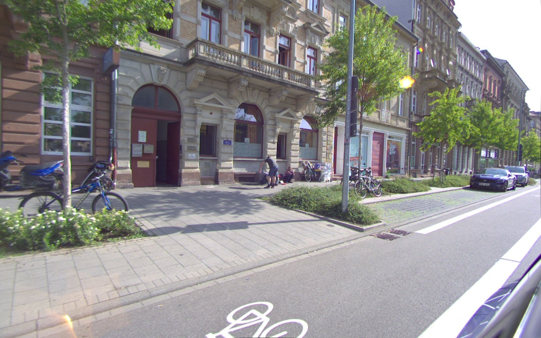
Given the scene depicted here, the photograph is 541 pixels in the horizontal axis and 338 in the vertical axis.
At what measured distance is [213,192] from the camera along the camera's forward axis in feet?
33.7

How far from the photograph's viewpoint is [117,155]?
10.0 meters

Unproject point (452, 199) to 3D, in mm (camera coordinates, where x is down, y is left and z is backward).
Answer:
(1414, -8009, -12073)

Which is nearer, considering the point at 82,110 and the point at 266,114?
the point at 82,110

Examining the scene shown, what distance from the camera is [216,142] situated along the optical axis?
511 inches

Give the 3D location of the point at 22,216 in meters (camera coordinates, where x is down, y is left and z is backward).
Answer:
(0.87, 4.35, -4.99)

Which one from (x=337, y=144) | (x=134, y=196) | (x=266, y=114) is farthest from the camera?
(x=337, y=144)

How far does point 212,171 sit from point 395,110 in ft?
57.8

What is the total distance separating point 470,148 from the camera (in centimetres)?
3744

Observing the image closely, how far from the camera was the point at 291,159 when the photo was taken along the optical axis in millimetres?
15686

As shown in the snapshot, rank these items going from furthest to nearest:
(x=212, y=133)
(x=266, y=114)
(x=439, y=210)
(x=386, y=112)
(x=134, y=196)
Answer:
(x=386, y=112) → (x=266, y=114) → (x=212, y=133) → (x=439, y=210) → (x=134, y=196)

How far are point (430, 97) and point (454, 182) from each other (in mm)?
13350

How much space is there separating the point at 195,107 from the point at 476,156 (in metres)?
42.2

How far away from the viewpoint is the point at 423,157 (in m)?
28.1

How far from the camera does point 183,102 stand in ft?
37.9

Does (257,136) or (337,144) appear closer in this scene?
(257,136)

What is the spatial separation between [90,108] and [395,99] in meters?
22.0

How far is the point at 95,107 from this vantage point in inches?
378

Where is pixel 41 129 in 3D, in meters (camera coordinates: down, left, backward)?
(-1.09, 7.01, -8.71)

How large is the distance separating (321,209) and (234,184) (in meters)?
5.97

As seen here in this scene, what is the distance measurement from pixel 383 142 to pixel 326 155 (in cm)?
770

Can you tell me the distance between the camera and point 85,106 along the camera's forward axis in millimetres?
9665
